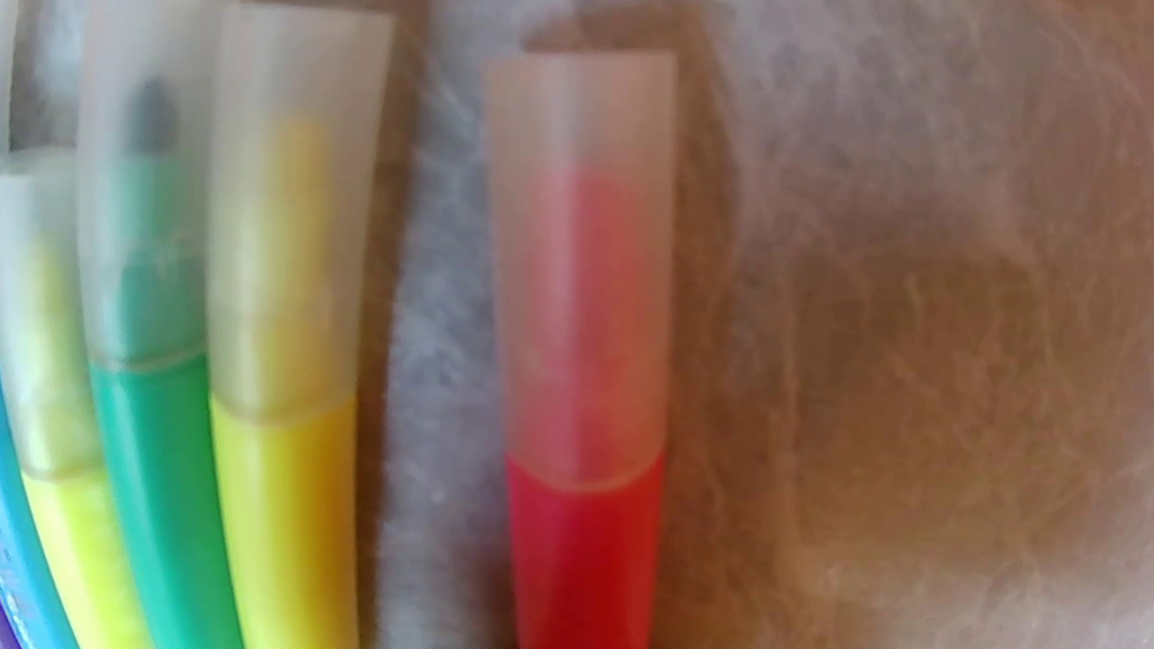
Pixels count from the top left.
Operator: Distance, the pale translucent cap at column 581, row 126 to the yellow pen at column 300, row 73?
Robot: 2.4 cm
Operator: How wide must the gripper open to fit around the pale translucent cap at column 581, row 126?
Robot: 1.4 cm
